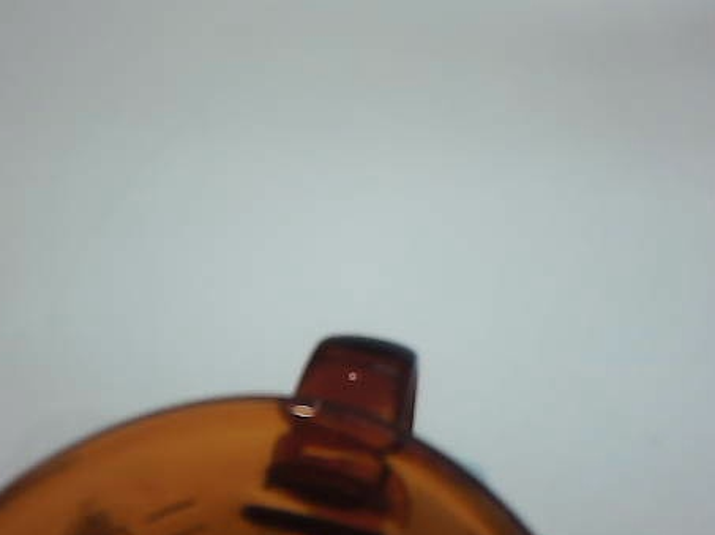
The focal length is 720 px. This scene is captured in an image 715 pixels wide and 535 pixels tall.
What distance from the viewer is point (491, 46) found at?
0.855 feet

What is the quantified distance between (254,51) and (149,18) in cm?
5.0

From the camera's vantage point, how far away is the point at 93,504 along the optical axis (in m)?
0.067

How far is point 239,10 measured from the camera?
282mm

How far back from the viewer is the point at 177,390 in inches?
7.47

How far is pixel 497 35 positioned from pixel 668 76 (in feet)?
0.201

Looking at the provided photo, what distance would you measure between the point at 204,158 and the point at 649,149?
14.4 cm

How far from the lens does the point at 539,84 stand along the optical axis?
248 mm

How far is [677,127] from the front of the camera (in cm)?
23.3

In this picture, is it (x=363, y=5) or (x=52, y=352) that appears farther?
(x=363, y=5)

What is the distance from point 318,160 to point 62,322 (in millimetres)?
92

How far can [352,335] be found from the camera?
0.196 m

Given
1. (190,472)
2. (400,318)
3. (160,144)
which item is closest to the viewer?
(190,472)

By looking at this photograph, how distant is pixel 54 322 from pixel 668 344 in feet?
0.550

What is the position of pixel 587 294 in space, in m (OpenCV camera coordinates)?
(0.064, 0.007, 0.199)

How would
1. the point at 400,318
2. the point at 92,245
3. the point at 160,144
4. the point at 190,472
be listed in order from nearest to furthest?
the point at 190,472, the point at 400,318, the point at 92,245, the point at 160,144

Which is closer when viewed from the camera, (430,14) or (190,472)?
(190,472)

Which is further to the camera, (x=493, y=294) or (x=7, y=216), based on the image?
(x=7, y=216)

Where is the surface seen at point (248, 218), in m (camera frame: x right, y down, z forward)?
(-0.034, -0.015, 0.222)

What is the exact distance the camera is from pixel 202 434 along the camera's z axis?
0.226 ft

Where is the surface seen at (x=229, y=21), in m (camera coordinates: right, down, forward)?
(-0.050, -0.096, 0.278)

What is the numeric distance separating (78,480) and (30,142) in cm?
20.9

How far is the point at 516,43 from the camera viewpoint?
0.261 metres
